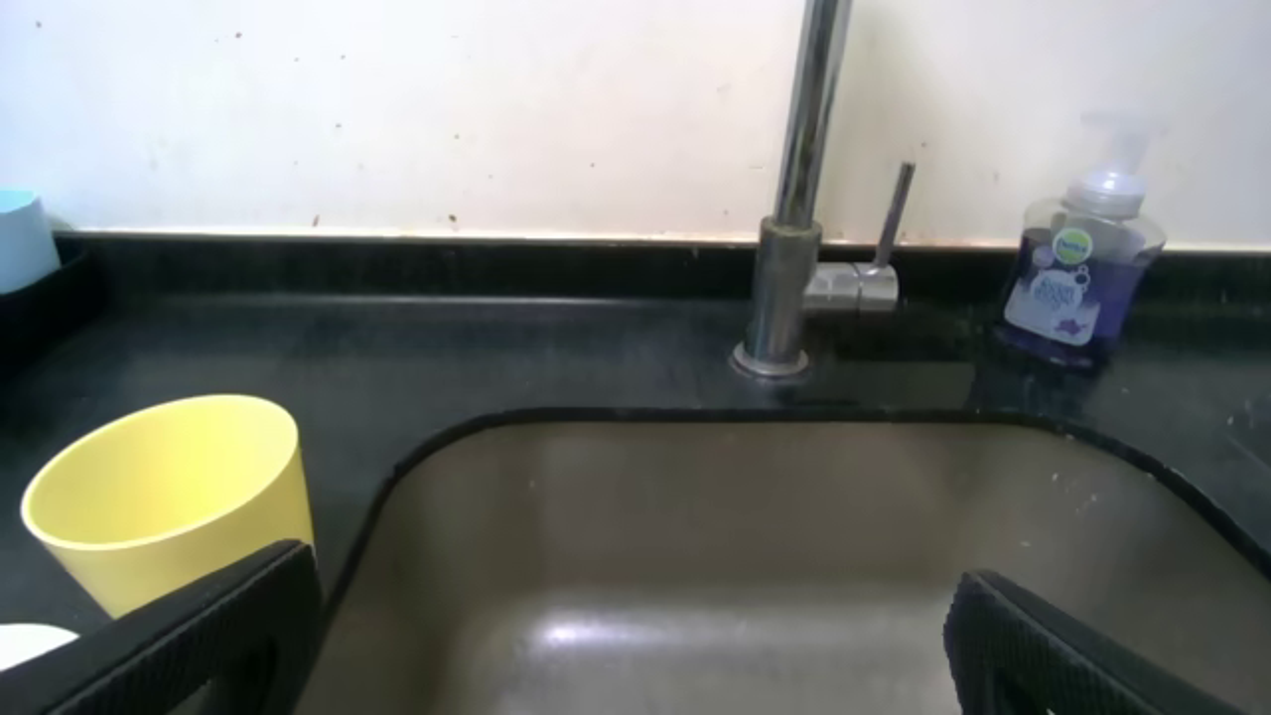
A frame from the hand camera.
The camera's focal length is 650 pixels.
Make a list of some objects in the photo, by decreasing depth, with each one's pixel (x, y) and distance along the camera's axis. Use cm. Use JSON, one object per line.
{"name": "metal sink", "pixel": [549, 569], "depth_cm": 44.0}
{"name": "metal faucet", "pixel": [789, 279], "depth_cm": 40.0}
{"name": "yellow cup", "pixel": [147, 503], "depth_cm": 23.3}

